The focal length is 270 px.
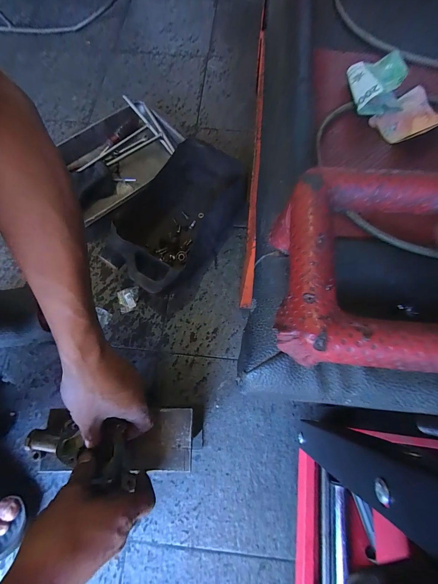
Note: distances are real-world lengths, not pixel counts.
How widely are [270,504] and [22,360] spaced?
0.522 metres

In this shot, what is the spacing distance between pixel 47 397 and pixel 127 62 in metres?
0.918

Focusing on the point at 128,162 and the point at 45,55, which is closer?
the point at 128,162

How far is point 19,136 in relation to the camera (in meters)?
0.226

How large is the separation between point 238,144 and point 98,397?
0.690 meters

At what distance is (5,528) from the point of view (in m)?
0.427

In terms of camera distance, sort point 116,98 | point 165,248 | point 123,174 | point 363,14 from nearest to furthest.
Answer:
point 363,14 < point 165,248 < point 123,174 < point 116,98

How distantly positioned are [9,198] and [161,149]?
0.536 meters

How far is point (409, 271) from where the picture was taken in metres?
0.223

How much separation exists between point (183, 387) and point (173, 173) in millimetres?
468

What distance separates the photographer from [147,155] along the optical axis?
2.211ft

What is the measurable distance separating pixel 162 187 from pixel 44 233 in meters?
0.439

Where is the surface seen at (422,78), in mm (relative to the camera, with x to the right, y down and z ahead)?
(211, -220, 279)

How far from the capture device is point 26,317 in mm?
510

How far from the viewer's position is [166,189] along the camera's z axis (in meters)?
0.630

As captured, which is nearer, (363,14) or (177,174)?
(363,14)

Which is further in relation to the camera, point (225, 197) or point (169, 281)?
point (225, 197)

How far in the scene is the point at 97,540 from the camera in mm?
234

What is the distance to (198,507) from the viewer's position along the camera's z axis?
44.8 cm

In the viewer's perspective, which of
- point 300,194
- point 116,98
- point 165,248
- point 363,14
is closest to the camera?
point 300,194

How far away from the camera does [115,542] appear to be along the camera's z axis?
24.9 centimetres

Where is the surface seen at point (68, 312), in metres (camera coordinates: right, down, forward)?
(-0.141, 0.020, 0.254)

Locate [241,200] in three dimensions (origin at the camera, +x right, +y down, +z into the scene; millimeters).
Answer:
(49, -198, 588)
